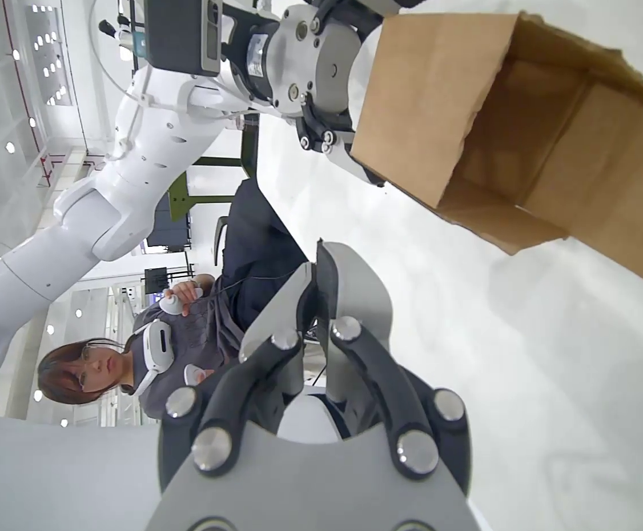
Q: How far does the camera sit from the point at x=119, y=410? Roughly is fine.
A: The point at x=119, y=410 sits about 3972 mm away.
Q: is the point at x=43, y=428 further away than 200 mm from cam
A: yes
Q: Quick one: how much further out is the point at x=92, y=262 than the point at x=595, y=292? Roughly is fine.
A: Estimated 253 mm.
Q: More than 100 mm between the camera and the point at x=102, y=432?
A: yes
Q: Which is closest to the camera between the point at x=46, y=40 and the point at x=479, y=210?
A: Looks like the point at x=479, y=210.
